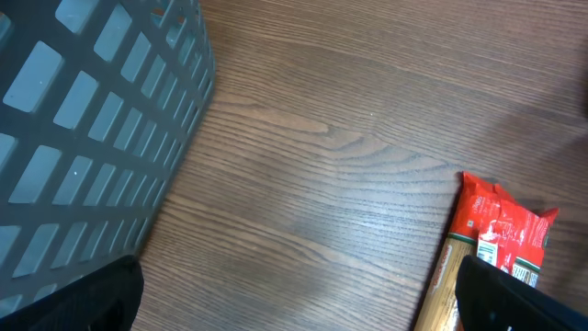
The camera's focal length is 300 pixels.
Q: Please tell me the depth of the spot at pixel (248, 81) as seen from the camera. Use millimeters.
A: Approximately 338 millimeters
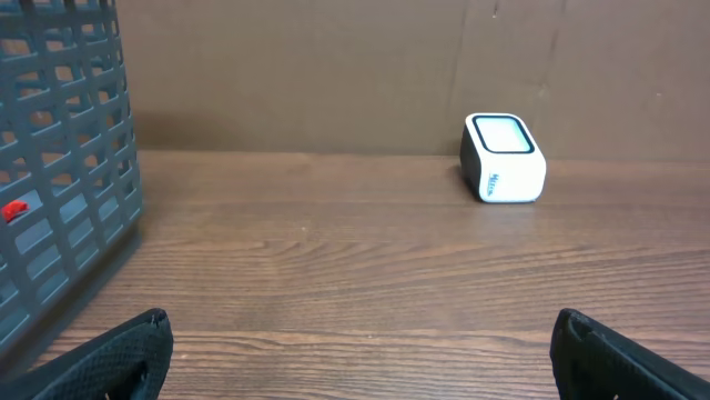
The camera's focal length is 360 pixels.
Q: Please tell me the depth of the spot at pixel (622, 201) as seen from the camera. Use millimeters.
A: Approximately 506 millimeters
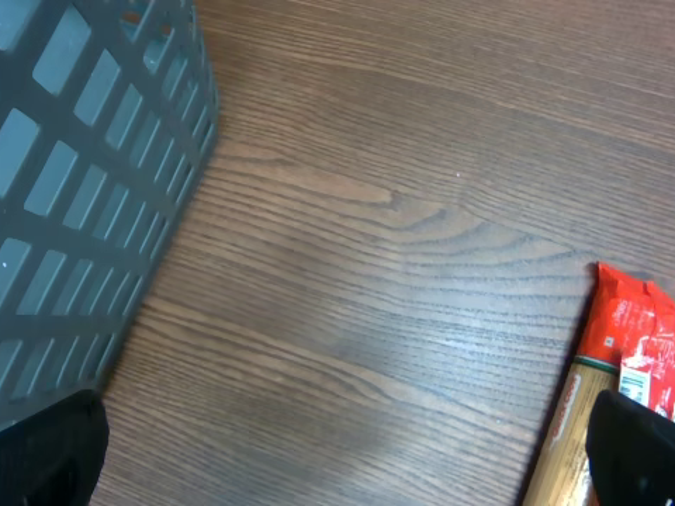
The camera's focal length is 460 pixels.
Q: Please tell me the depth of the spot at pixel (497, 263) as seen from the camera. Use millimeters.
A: Approximately 315 millimeters
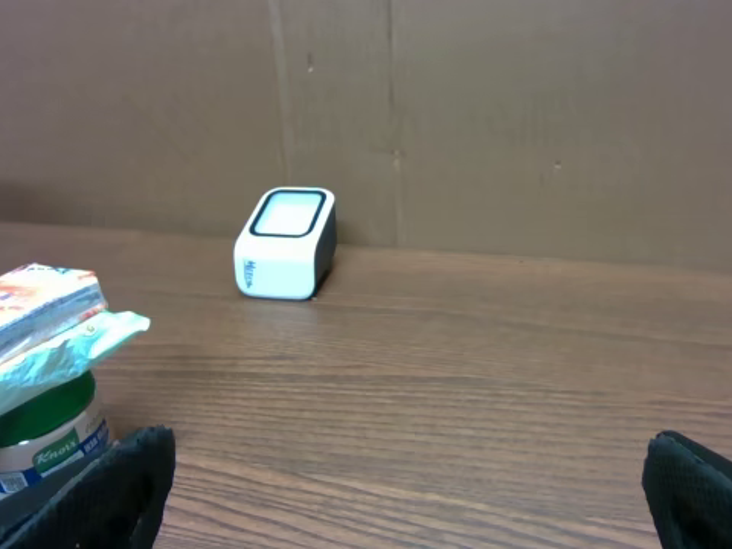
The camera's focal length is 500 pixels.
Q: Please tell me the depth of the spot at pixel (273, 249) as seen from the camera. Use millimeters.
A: Approximately 520 millimeters
